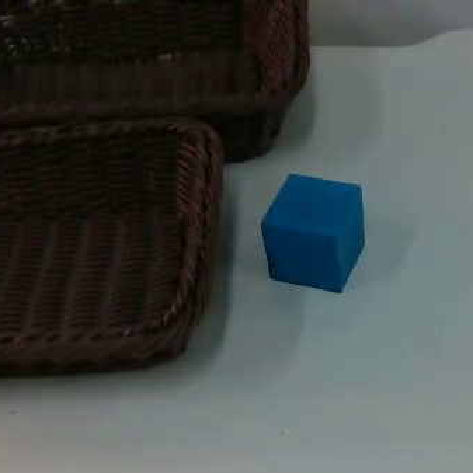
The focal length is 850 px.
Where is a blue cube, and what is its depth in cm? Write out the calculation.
Pixel: (313, 232)
Edges: (304, 286), (321, 179)
Apparent size = sqrt((321 - 304)^2 + (286 - 179)^2) = 108 px
Actual size ≈ 6.7 cm
Distance from the camera = focal length * actual size / apparent size = 850 * 6.7 / 108 = 52.7 cm
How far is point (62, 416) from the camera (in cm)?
49.2
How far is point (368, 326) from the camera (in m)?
0.521
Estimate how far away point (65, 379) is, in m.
0.509
